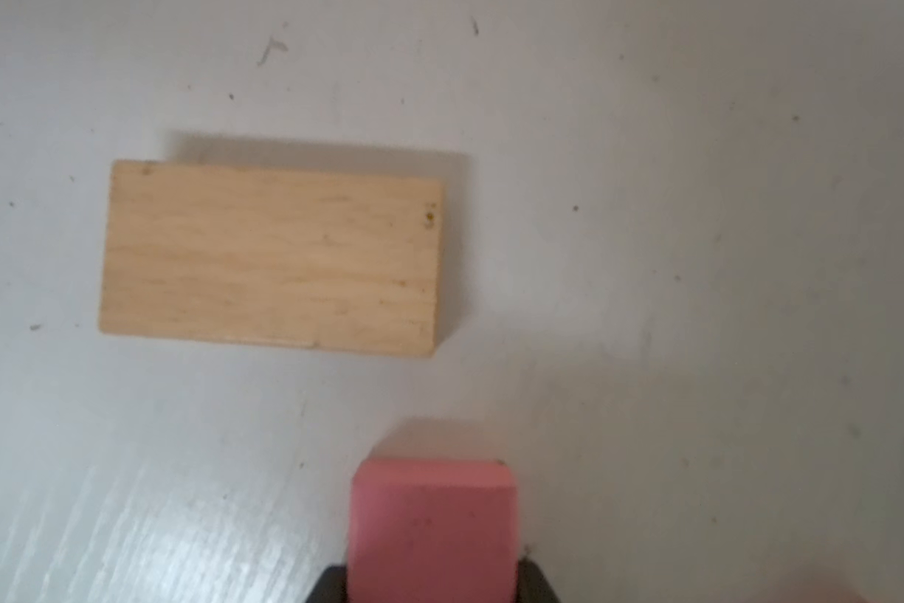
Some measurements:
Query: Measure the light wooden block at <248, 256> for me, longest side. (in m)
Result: approximately 0.060 metres
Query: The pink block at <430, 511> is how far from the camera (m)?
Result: approximately 0.084 metres
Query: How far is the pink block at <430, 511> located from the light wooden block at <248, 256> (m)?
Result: approximately 0.053 metres
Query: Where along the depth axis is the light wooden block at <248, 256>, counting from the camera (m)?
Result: approximately 0.089 metres
